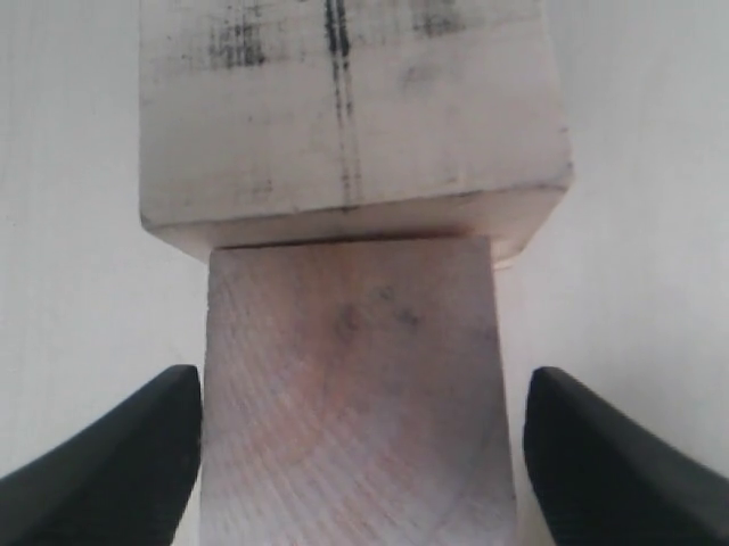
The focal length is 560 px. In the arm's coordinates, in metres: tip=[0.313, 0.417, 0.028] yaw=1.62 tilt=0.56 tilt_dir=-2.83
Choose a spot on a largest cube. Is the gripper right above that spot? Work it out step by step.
Largest cube: pixel (343, 102)
Going straight down, the gripper lands at: (370, 408)
Error right in the picture ≈ -0.002 m
Error up in the picture ≈ 0.056 m
Picture right, in the arm's axes = (cos(yaw), sin(yaw)) = (cos(1.62), sin(1.62)) = (-0.049, 0.999)
Picture up, in the arm's axes = (-sin(yaw), cos(yaw)) = (-0.999, -0.049)
Move = error right · picture right + error up · picture up = -0.002 · (-0.049, 0.999) + 0.056 · (-0.999, -0.049) = (-0.056, -0.005) m
Target = tip + move = (0.313, 0.417) + (-0.056, -0.005) = (0.257, 0.412) m
Length of the move = √((-0.056)² + (-0.005)²) = 0.056 m
Lined up (within 0.02 m)? 0.056 ≥ 0.02, so no
